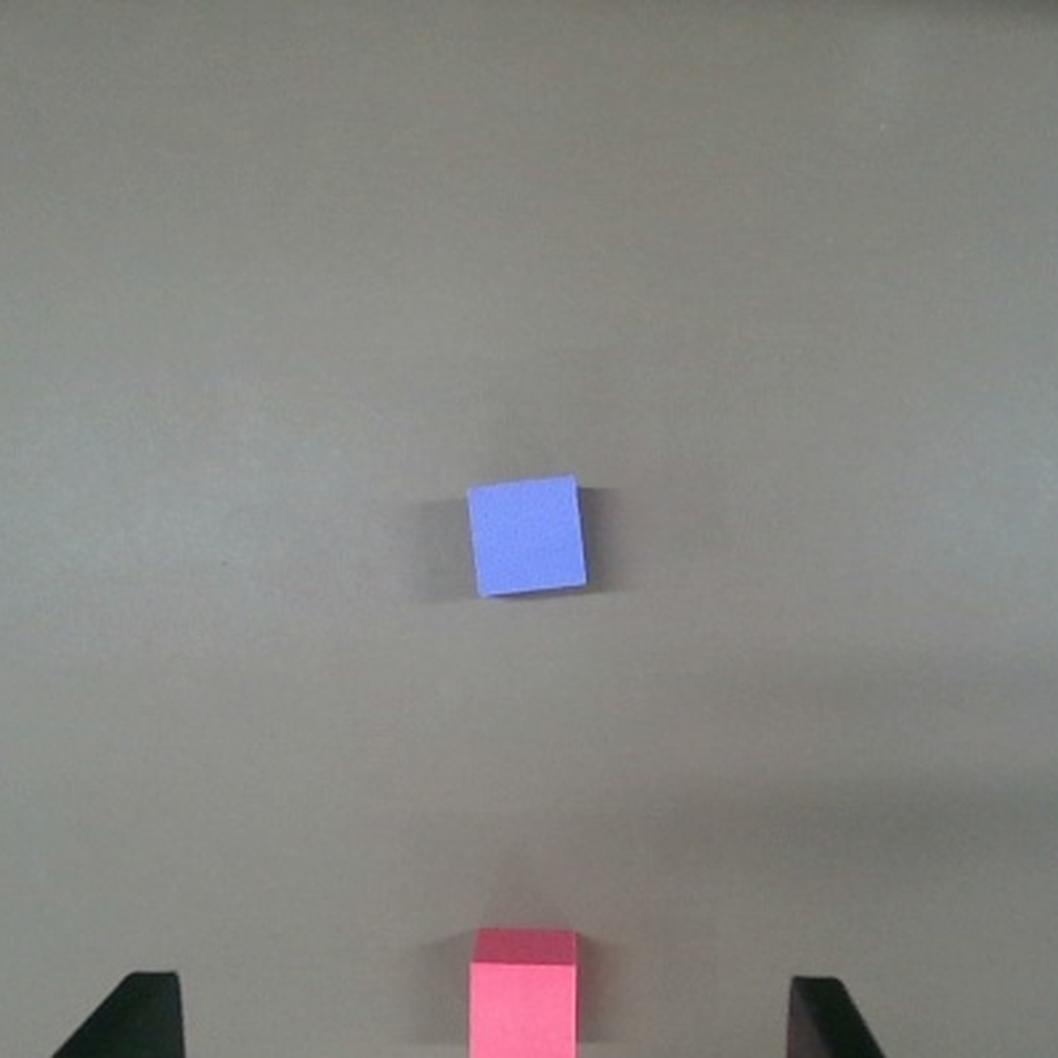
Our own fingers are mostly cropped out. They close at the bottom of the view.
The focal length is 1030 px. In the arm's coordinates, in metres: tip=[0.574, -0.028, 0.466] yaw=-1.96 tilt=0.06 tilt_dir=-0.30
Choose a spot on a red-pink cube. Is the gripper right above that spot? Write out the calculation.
Red-pink cube: pixel (521, 966)
Where the gripper would land: (538, 728)
Gap right in the image ≈ -0.011 m
Gap up in the image ≈ -0.130 m
Image right, in the arm's axes = (cos(yaw), sin(yaw)) = (cos(-1.96), sin(-1.96)) = (-0.379, -0.925)
Image up, in the arm's axes = (-sin(yaw), cos(yaw)) = (0.925, -0.379)
Move = gap right * image right + gap up * image up = -0.011 * (-0.379, -0.925) + (-0.130) * (0.925, -0.379) = (-0.116, 0.059) m
New position = tip + move = (0.574, -0.028) + (-0.116, 0.059) = (0.458, 0.031) m
Length of the move = sqrt((-0.116)^2 + 0.059^2) = 0.130 m
Lined up (within 0.02 m)? 0.130 >= 0.02, so no
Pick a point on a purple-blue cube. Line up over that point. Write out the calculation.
Purple-blue cube: pixel (526, 523)
Where the gripper would land: (538, 728)
Gap right in the image ≈ -0.004 m
Gap up in the image ≈ 0.120 m
Image right, in the arm's axes = (cos(yaw), sin(yaw)) = (cos(-1.96), sin(-1.96)) = (-0.379, -0.925)
Image up, in the arm's axes = (-sin(yaw), cos(yaw)) = (0.925, -0.379)
Move = gap right * image right + gap up * image up = -0.004 * (-0.379, -0.925) + 0.120 * (0.925, -0.379) = (0.113, -0.042) m
New position = tip + move = (0.574, -0.028) + (0.113, -0.042) = (0.687, -0.070) m
Length of the move = sqrt(0.113^2 + (-0.042)^2) = 0.121 m
Already lined up (within 0.02 m)? 0.121 >= 0.02, so no
